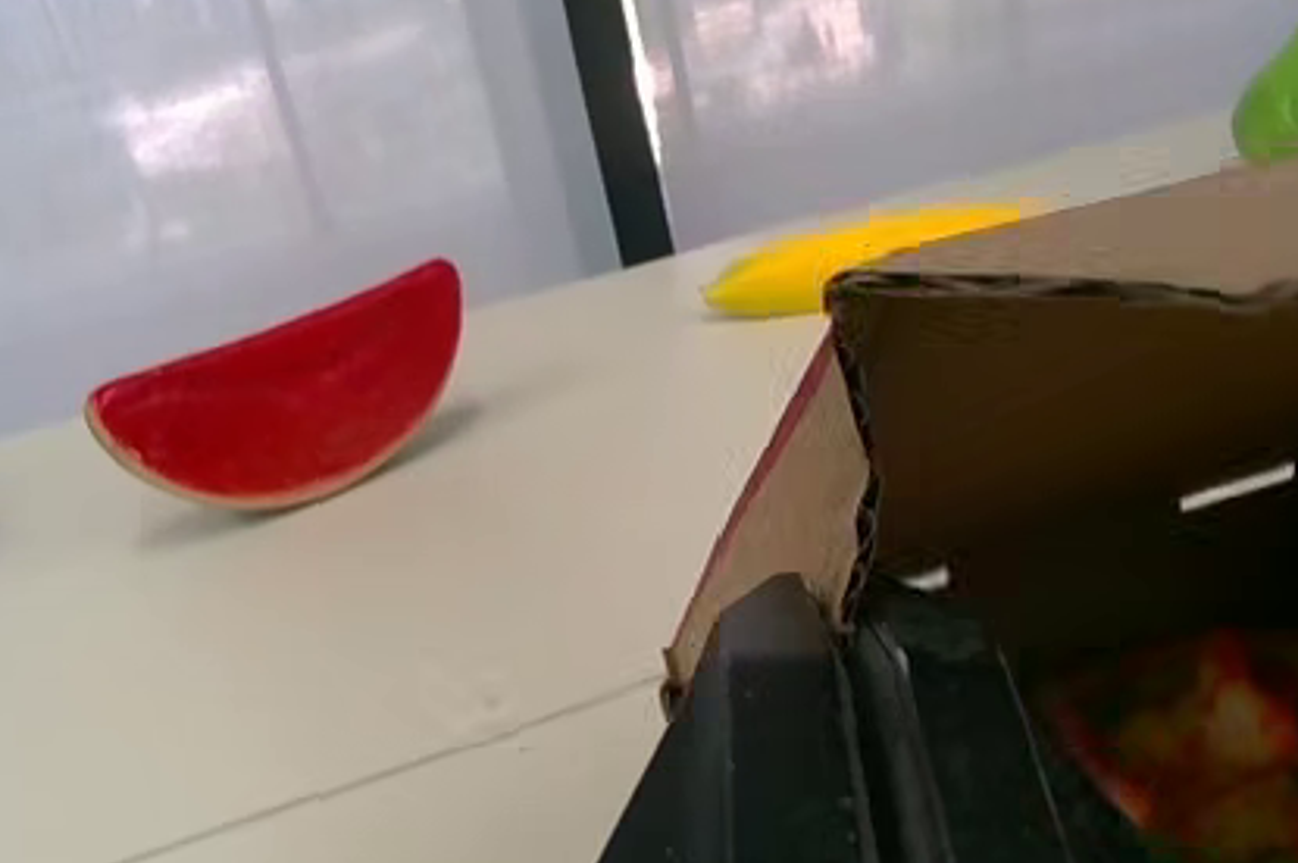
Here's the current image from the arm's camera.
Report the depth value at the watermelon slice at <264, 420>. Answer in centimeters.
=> 42.6cm.
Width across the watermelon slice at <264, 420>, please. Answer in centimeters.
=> 6.1cm.
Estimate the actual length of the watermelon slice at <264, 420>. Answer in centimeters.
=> 12.2cm.
